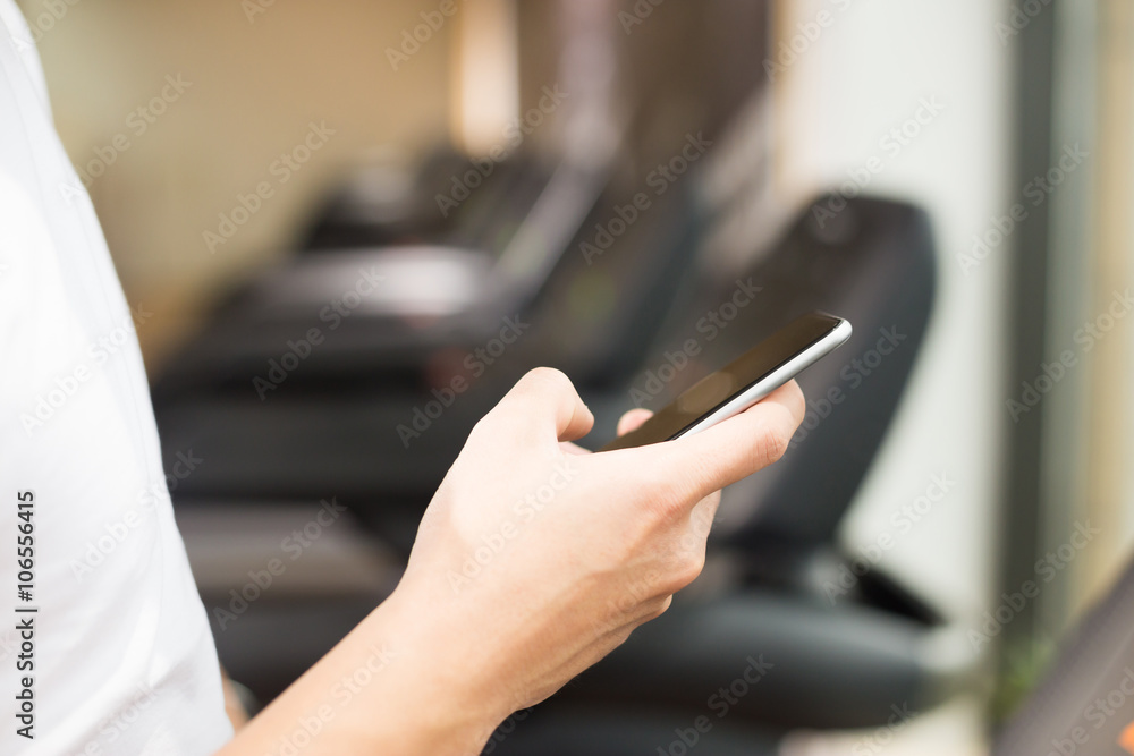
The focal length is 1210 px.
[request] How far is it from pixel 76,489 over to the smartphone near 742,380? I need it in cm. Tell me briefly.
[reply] Straight line: 22.1 centimeters.
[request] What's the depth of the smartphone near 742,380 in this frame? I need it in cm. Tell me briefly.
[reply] It's 41.4 centimeters away.
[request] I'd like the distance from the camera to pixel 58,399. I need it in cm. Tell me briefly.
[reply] It's about 38.5 centimeters away.
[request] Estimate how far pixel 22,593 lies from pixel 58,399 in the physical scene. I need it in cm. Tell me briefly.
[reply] Somewhere around 6.2 centimeters.
